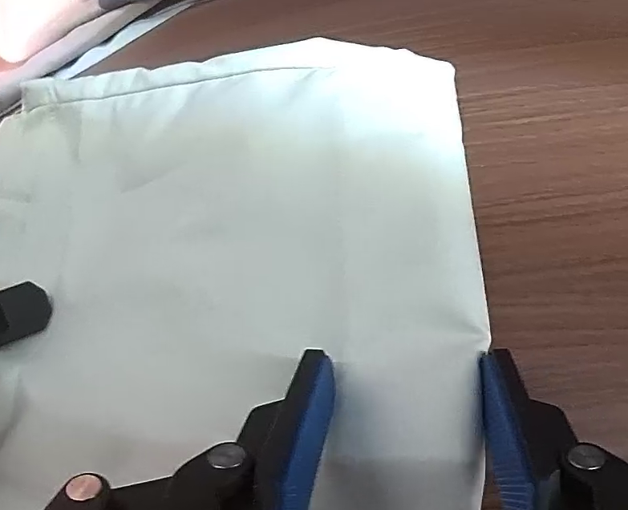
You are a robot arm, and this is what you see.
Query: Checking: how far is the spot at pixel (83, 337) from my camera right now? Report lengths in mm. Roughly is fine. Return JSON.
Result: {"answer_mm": 163}
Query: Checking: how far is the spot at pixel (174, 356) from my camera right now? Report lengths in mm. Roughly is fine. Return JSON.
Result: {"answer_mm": 147}
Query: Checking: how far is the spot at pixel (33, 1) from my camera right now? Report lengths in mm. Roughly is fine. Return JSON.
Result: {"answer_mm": 373}
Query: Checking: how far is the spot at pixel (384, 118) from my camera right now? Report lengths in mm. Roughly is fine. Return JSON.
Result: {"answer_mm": 170}
